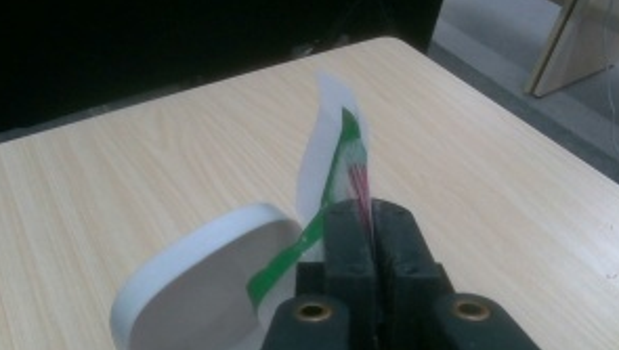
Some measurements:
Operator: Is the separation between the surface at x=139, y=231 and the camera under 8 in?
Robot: nope
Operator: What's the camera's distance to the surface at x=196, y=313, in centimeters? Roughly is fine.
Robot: It's roughly 15 cm from the lens.
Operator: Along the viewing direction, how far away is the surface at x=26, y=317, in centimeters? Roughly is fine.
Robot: Looks like 31 cm.
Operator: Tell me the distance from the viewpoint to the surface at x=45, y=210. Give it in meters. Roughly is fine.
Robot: Roughly 0.37 m from the viewpoint.
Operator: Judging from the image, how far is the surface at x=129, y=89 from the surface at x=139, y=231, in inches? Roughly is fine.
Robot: Roughly 22 in in a straight line.
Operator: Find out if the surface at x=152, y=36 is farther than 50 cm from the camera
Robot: yep
